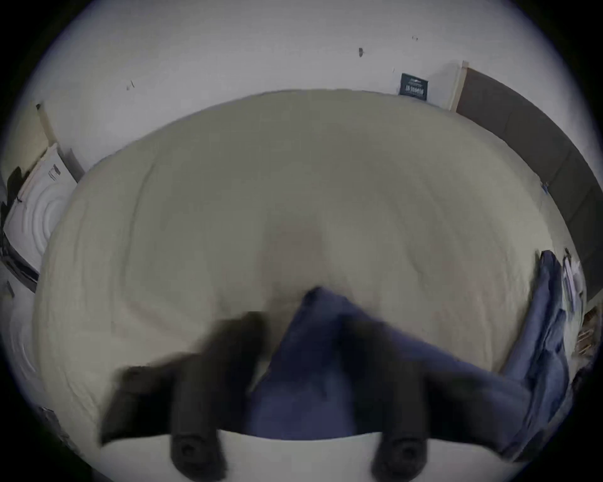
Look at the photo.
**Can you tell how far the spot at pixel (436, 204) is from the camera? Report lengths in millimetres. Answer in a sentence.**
In this image, the depth of the spot at pixel (436, 204) is roughly 155 millimetres.

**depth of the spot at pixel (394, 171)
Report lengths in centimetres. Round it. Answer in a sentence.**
The range from the camera to the spot at pixel (394, 171) is 18 centimetres.

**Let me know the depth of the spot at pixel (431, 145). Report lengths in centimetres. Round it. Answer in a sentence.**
In this image, the depth of the spot at pixel (431, 145) is roughly 23 centimetres.

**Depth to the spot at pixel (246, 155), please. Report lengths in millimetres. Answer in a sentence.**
Measured from the camera, the spot at pixel (246, 155) is 206 millimetres away.

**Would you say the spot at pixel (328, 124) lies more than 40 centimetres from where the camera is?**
No

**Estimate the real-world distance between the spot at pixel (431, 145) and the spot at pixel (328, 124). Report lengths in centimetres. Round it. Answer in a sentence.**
The segment joining the spot at pixel (431, 145) and the spot at pixel (328, 124) has a length of 19 centimetres.

